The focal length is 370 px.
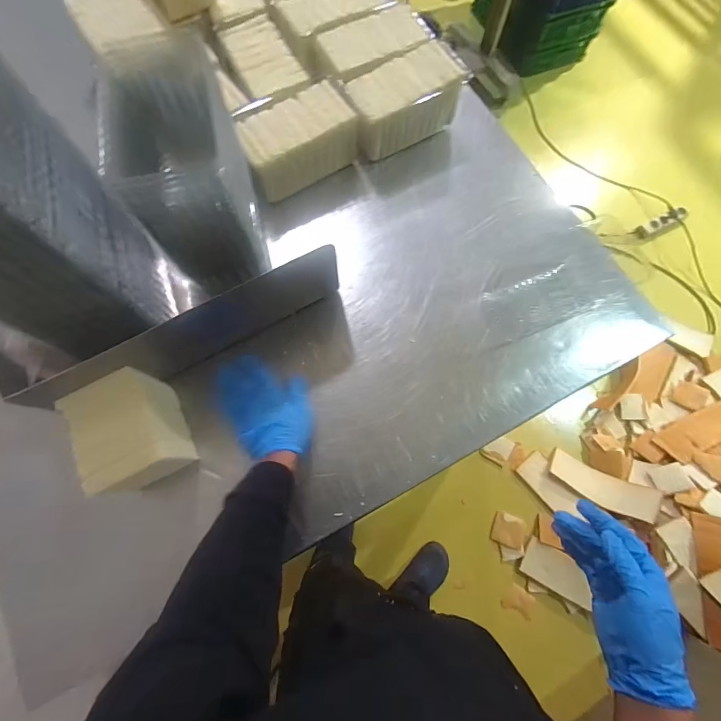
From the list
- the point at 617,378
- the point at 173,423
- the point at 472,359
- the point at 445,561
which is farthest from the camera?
the point at 617,378

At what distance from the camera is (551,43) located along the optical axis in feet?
5.688

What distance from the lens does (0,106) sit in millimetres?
300

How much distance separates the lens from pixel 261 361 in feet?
1.848

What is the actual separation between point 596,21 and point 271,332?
2.309 meters

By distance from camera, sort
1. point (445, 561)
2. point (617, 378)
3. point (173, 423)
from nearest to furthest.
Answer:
point (173, 423)
point (445, 561)
point (617, 378)

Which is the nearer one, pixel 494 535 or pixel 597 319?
pixel 597 319

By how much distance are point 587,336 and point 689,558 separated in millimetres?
1002

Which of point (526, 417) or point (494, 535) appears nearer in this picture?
point (526, 417)

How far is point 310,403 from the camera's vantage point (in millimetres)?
552

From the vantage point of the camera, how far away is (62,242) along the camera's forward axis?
32.9 cm

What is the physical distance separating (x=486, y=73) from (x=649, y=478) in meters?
1.839

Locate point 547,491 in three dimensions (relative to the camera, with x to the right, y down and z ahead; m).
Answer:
(0.663, 0.465, 1.319)

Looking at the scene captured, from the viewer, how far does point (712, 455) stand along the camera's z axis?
120.8 cm

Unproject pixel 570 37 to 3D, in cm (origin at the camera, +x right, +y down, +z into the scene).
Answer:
(98.9, -152.4, 175.1)

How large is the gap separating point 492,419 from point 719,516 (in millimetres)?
1130

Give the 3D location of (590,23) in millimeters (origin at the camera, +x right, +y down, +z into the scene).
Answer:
(1073, -1574, 1736)

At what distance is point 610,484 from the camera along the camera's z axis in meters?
1.238

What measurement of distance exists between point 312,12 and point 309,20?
22 mm

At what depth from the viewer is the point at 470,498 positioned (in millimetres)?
1294

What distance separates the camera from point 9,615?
0.481 m

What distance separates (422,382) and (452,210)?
320 mm

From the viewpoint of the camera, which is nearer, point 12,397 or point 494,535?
point 12,397
